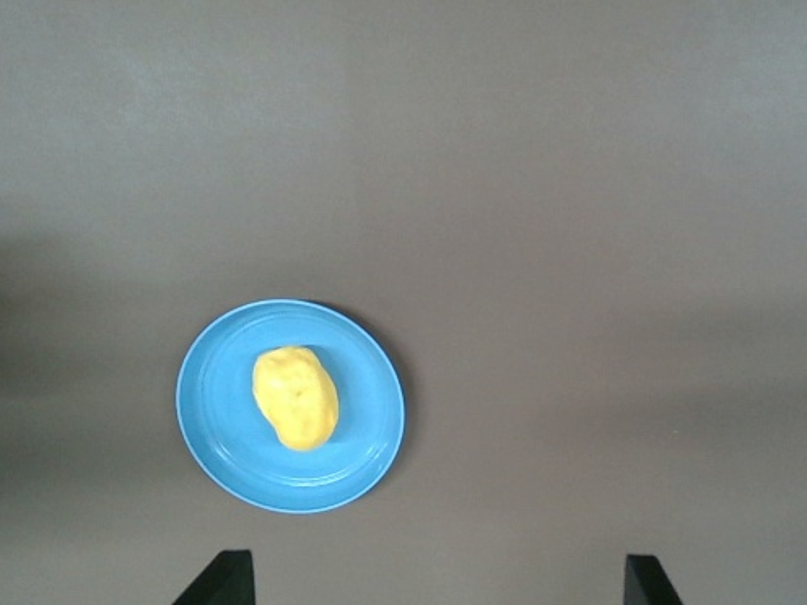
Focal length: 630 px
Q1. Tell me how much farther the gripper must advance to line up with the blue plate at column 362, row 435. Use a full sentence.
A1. Only counting the approach direction, the blue plate at column 362, row 435 is forward of the fingertip plane by 39.7 cm.

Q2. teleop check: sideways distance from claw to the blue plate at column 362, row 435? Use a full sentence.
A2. Lining my fingers up with the blue plate at column 362, row 435 takes a sideways move of 9.8 cm left.

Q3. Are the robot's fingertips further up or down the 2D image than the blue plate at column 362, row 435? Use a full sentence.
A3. The robot's fingertips are further down in the 2D image.

